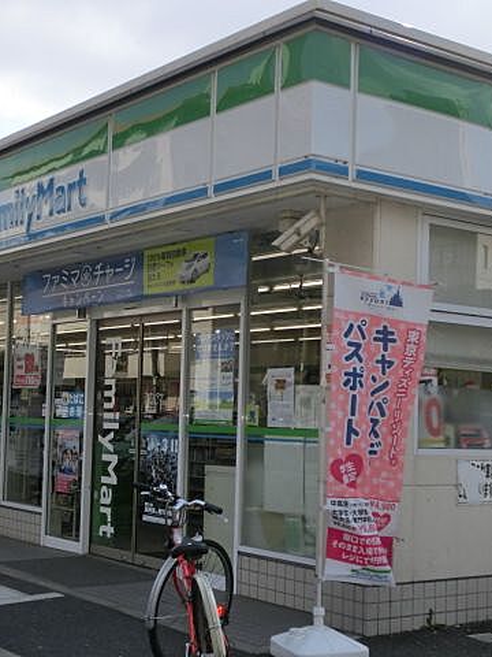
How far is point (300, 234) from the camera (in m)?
7.300
